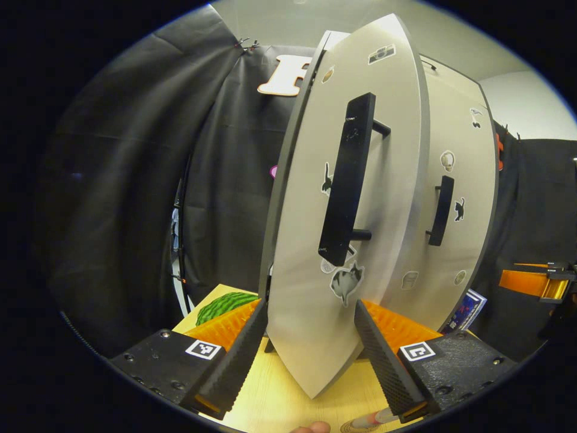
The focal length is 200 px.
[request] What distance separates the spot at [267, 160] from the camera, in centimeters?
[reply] 71.6 cm.
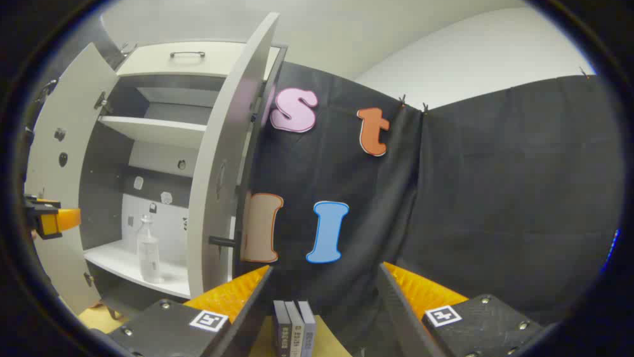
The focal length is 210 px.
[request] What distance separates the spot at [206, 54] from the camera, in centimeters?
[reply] 40.3 cm.
